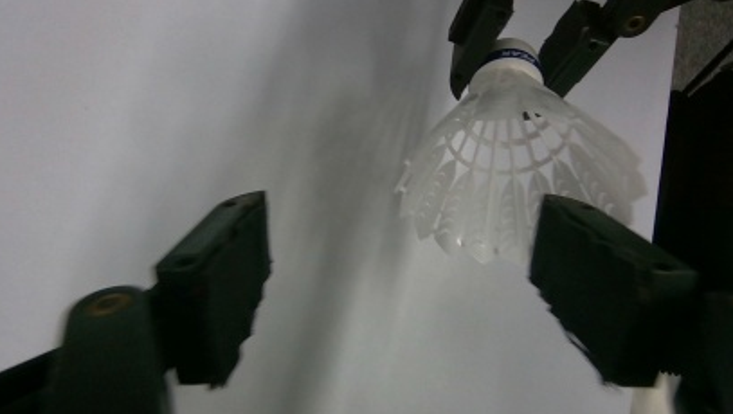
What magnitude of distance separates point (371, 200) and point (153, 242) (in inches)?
4.45

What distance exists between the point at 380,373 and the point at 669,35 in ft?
0.89

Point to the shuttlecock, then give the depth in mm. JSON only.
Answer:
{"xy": [515, 170], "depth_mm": 129}

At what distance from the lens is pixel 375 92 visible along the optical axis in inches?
8.60

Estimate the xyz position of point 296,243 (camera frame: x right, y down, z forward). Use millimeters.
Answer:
(-36, 19, 203)

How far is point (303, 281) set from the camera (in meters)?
0.20

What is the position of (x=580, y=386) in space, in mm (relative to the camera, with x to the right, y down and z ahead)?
(116, 97, 210)

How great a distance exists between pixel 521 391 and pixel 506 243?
0.12 metres

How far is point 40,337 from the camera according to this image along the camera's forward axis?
183 mm

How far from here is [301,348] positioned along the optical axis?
19.6 cm

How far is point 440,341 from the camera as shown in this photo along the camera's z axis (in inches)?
8.05

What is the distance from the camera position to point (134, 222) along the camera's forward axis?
195mm

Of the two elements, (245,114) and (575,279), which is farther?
(245,114)

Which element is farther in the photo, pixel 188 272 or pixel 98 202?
pixel 98 202

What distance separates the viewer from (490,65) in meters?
0.14

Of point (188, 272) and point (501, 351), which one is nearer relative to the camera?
point (188, 272)

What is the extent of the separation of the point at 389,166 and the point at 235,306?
14.8cm

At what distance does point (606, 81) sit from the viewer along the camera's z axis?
0.23 m
